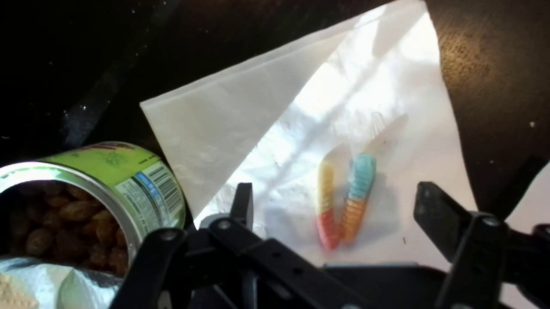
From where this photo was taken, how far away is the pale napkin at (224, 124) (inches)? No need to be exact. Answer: around 8 inches
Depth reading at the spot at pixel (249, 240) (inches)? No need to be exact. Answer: around 4 inches
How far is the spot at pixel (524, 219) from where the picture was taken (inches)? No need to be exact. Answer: around 8 inches
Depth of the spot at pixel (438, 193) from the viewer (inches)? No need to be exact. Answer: around 6 inches
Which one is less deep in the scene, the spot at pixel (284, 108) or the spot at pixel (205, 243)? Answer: the spot at pixel (205, 243)
